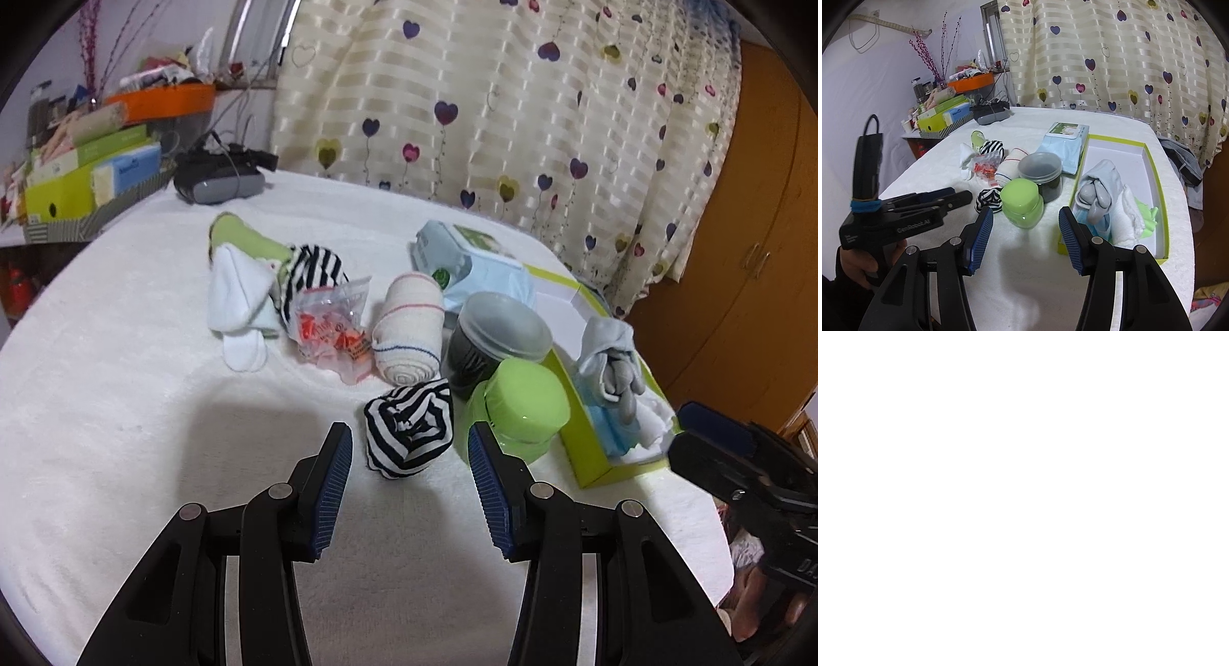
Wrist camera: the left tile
**How far from the camera would you say the grey lid at (493, 344) is? Roughly is fine.**
About 190 mm.

**Could you estimate how far the balled black-and-white striped sock at (409, 435) is from the camera? Roughly is fine.**
About 161 mm.

**How far apart are the surface at (407, 598) and the rolled bandage at (409, 328) in real space, point to point? Roughly is fine.**
About 158 mm.

**For this image, determine the depth of the green-lidded jar at (526, 411). Roughly is fine.**
About 153 mm.

**Please determine whether the surface at (589, 330) is closer to the camera than the rolled bandage at (409, 328). Reply YES or NO.**
NO.

**From the grey lid at (493, 344), how far is the green-lidded jar at (526, 411)? Roughly is fine.**
About 51 mm.

**Distance from camera: which is greater, the white sock at (236, 314) or the surface at (303, 519)?**
The white sock at (236, 314).

**Work out how far the surface at (436, 399) is from the camera's viewpoint. Roughly is fine.**
About 179 mm.

